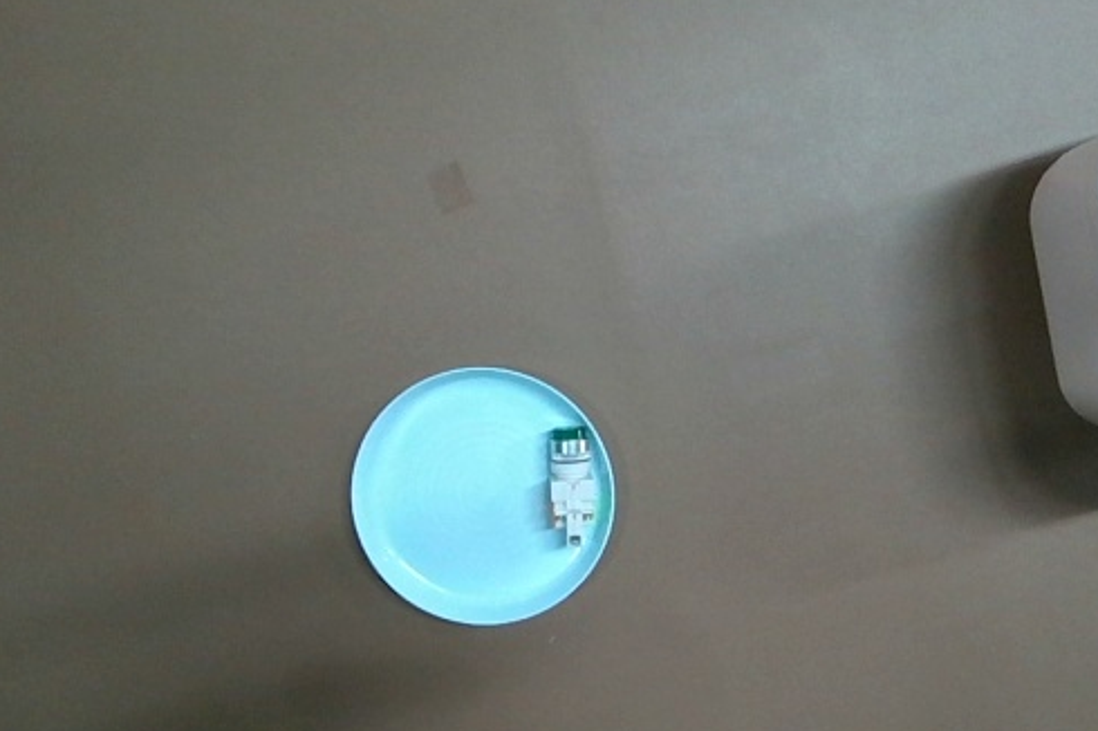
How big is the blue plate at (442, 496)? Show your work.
Real span ≈ 18.7 cm
Opposite edges: (350, 497), (615, 497)
Span in pixels = 615 − 350 = 265 px
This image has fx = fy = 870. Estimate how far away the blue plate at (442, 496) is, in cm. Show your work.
Distance = focal length × real span / span in pixels = 870 × 18.7 / 265 = 61.4 cm
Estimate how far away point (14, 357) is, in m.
0.607
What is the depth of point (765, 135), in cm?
58.9
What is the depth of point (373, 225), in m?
0.596
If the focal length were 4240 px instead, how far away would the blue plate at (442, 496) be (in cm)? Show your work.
Distance = focal length × real span / span in pixels = 4240 × 18.7 / 265 = 299.2 cm
